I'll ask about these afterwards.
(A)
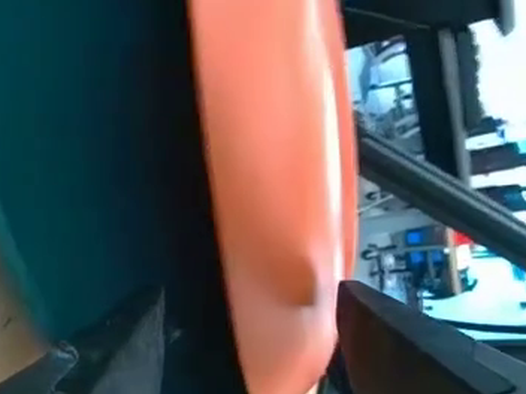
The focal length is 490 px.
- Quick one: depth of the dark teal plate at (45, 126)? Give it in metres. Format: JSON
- {"estimate_m": 0.131}
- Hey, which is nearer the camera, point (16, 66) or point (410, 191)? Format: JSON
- {"estimate": "point (16, 66)"}
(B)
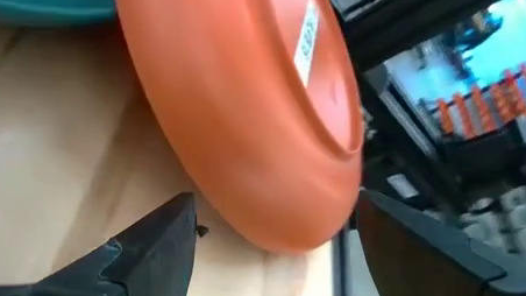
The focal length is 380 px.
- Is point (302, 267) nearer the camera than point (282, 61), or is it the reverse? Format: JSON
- {"estimate": "point (282, 61)"}
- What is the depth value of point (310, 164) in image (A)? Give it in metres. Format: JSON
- {"estimate_m": 0.108}
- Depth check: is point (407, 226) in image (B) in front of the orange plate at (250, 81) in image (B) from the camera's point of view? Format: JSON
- {"estimate": true}
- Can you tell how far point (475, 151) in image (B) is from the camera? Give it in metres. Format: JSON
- {"estimate_m": 0.429}
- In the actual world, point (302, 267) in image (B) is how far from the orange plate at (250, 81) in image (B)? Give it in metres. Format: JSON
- {"estimate_m": 0.095}
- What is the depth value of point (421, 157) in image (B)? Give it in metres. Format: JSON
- {"estimate_m": 0.387}
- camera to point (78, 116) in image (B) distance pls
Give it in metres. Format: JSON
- {"estimate_m": 0.109}
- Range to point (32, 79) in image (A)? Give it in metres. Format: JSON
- {"estimate_m": 0.129}
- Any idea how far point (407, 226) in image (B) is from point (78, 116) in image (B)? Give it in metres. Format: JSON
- {"estimate_m": 0.094}
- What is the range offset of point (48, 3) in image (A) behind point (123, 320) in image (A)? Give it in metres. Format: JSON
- {"estimate_m": 0.055}
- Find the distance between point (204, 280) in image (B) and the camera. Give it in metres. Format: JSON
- {"estimate_m": 0.125}
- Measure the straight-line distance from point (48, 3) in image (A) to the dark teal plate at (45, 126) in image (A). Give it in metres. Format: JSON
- {"estimate_m": 0.036}
